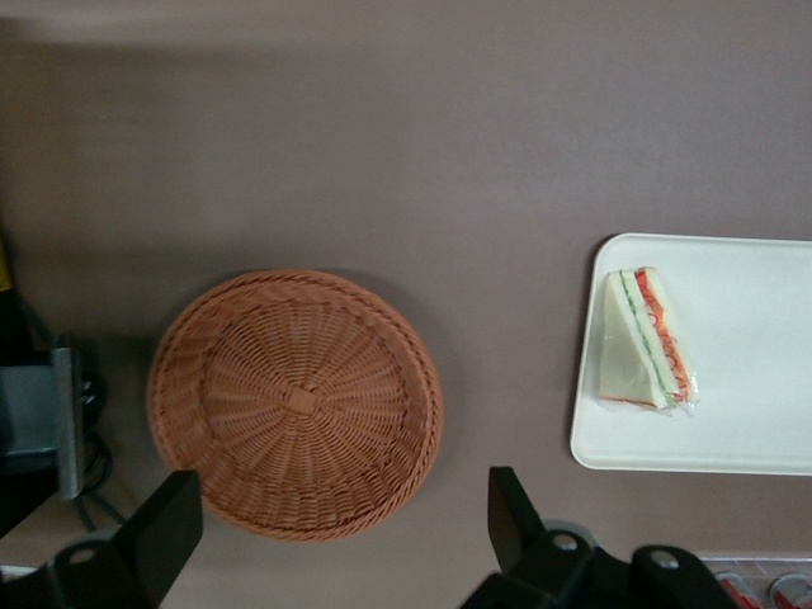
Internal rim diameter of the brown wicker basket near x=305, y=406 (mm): 273
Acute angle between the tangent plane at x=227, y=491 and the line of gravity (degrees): 32
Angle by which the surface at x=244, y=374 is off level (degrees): 7
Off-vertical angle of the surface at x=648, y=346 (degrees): 40
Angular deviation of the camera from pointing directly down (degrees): 13
